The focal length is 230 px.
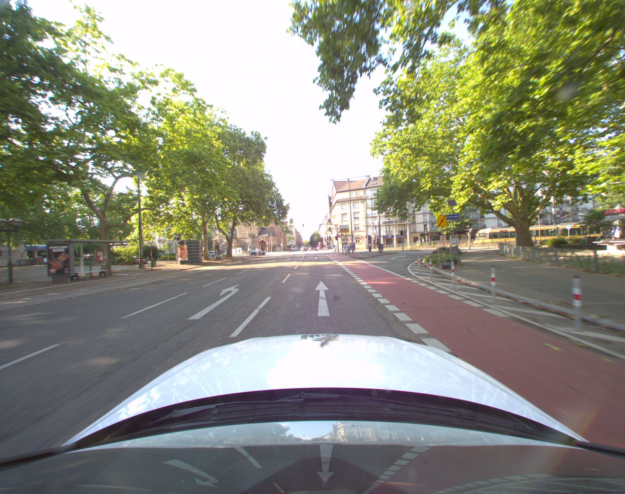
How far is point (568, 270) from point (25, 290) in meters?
23.5

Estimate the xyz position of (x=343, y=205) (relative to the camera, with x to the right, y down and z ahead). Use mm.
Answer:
(8585, -12533, 74866)

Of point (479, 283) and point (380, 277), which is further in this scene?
point (380, 277)

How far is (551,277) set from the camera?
332 inches

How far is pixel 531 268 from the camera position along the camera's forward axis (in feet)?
34.7

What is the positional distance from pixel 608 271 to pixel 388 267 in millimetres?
8554

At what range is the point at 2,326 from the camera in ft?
16.6

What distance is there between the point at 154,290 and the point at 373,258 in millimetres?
18062

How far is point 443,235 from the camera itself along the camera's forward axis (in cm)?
6756

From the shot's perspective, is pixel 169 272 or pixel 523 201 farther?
pixel 523 201

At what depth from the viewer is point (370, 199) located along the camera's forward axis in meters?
71.6

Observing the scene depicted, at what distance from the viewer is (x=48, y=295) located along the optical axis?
32.0 ft

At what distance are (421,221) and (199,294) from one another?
236 feet

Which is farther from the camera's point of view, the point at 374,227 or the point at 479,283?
the point at 374,227

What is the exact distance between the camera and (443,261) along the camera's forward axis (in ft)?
46.7

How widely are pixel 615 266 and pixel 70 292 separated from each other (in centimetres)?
2283

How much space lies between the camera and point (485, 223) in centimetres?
6389

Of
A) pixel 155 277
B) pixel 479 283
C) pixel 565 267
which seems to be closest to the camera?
pixel 479 283

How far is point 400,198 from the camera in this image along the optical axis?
27.0 meters

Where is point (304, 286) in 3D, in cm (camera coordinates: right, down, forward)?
(-46, 149, 864)

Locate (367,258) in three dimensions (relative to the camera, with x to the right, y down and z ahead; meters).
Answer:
(4.98, 1.28, 23.07)

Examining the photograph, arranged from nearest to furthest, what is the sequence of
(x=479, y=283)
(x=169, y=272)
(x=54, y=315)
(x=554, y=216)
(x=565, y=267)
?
(x=54, y=315) → (x=479, y=283) → (x=565, y=267) → (x=169, y=272) → (x=554, y=216)

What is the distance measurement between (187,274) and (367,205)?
61817 millimetres
